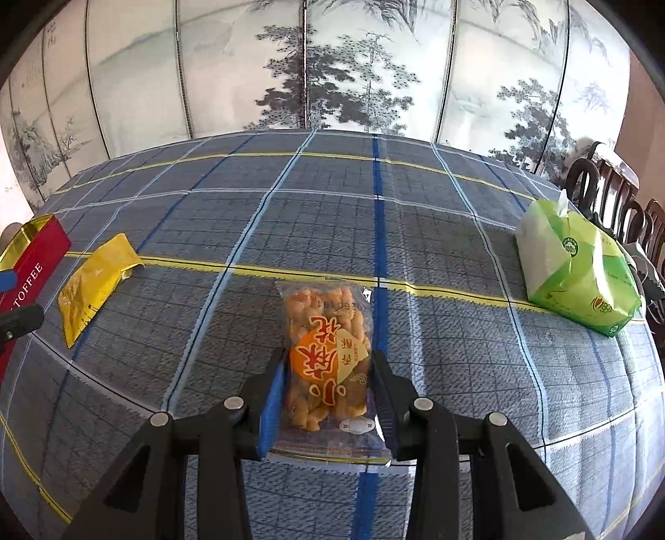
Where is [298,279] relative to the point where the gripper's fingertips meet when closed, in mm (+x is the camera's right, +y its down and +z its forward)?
(-20, -42, 35)

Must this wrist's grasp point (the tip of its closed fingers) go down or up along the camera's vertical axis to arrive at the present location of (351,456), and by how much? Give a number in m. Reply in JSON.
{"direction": "down", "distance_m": 0.039}

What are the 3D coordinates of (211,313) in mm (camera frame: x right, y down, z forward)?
(-71, 16, 145)

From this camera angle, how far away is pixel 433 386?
11.7 cm

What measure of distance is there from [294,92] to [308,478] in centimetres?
93.3

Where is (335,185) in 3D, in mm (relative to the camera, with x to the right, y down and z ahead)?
(8, -103, 245)

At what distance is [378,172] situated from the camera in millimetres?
273

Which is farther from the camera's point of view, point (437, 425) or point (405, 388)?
point (405, 388)

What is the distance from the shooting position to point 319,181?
0.252 meters

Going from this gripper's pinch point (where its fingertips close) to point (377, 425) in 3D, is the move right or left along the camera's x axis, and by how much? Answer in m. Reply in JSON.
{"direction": "right", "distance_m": 0.020}

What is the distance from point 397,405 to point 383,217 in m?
0.170

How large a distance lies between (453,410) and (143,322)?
0.192m

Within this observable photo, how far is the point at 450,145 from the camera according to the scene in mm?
796

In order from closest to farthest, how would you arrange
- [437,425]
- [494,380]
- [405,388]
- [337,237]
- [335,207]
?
[437,425] < [405,388] < [494,380] < [337,237] < [335,207]

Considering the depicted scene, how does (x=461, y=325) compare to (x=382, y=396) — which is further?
(x=461, y=325)

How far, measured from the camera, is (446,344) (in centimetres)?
13.3

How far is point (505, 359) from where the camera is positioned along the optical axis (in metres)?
0.124

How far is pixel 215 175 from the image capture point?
0.887ft

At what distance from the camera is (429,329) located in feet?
0.459

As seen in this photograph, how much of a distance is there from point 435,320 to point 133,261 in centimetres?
22.5

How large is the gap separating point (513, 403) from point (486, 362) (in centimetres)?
3.2

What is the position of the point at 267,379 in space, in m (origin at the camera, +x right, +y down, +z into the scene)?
(-0.022, 0.034, 0.089)

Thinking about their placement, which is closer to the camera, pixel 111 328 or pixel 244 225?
pixel 111 328

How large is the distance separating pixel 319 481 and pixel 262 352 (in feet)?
0.237

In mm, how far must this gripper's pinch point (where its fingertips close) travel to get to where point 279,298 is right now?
49

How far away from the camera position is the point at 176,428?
0.063 metres

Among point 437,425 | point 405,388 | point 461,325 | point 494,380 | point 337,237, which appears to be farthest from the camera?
point 337,237
